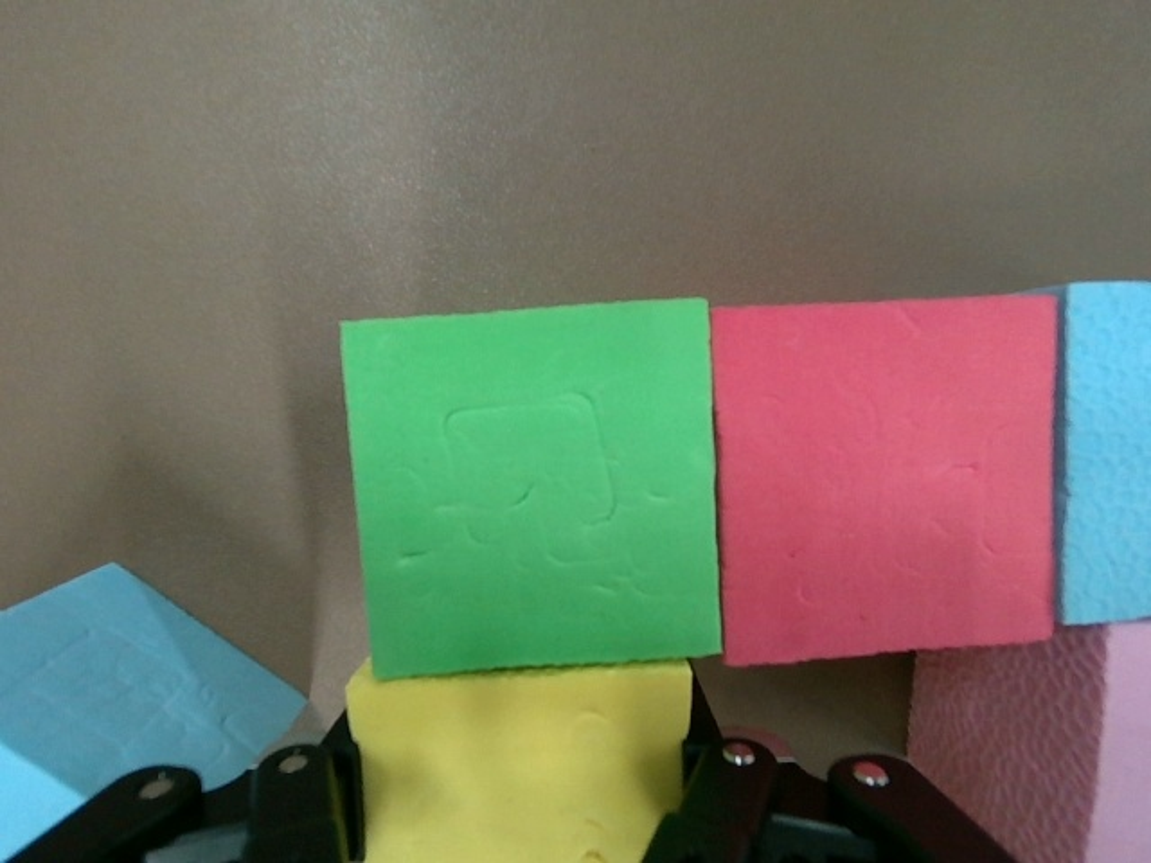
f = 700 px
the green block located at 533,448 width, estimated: 5.9 centimeters
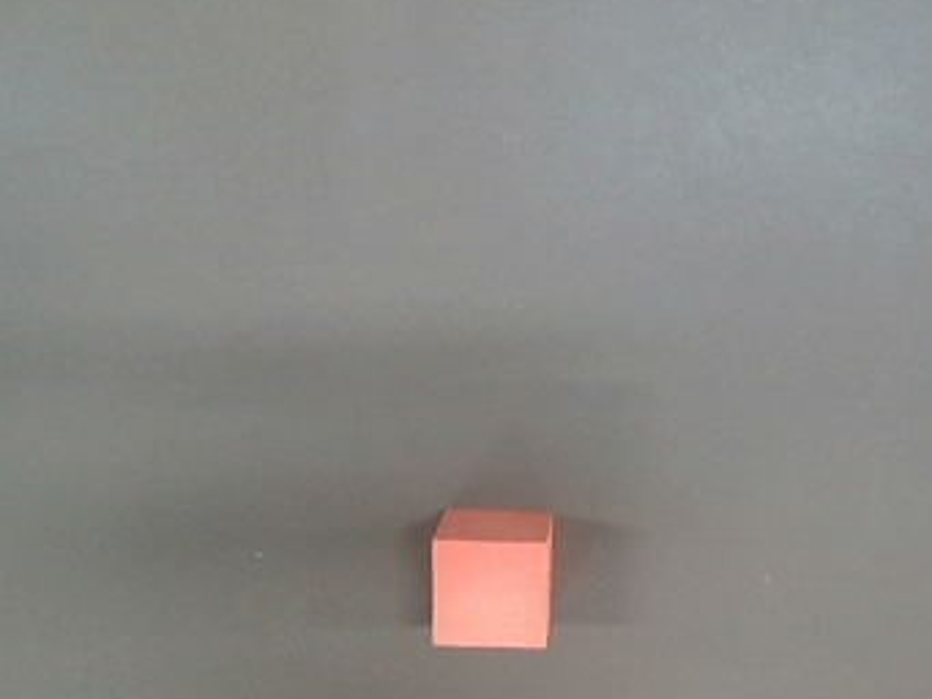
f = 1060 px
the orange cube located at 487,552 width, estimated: 6.2 centimeters
